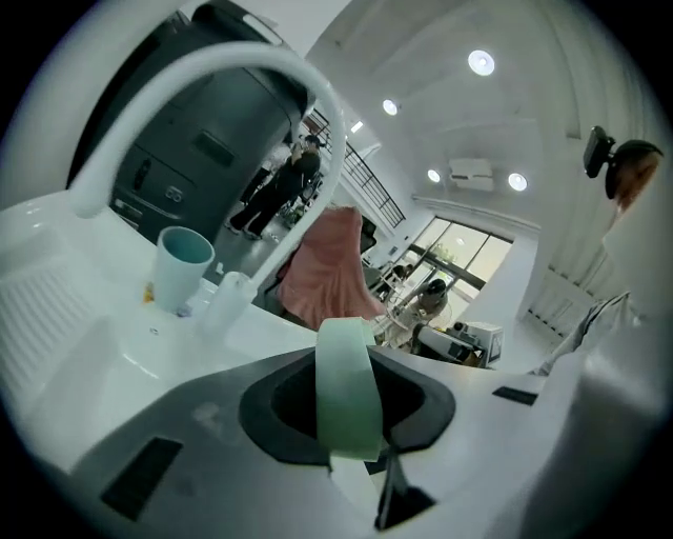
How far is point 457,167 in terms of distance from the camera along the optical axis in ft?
13.437

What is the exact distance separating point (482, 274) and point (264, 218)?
18.787 ft

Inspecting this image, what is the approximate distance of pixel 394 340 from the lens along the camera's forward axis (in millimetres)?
2185

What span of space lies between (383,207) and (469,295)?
4823 millimetres

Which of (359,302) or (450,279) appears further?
(450,279)

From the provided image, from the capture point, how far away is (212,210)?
0.400 meters

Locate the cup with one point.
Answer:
[180,267]

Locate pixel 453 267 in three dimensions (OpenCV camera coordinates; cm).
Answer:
(364.8, 0.2, 447.5)

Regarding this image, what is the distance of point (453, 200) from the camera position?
4952 mm

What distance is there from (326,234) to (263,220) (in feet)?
5.075

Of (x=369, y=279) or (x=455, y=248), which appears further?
(x=455, y=248)

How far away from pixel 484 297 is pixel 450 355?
4750mm

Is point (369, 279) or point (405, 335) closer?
point (369, 279)

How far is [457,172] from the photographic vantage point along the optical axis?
416.7 cm

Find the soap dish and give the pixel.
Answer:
(346,390)

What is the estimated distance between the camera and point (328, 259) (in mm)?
762

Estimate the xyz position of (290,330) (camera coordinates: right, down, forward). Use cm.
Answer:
(-11.6, 14.6, 35.1)

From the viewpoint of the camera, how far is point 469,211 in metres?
4.405

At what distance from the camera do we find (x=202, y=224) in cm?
39.8
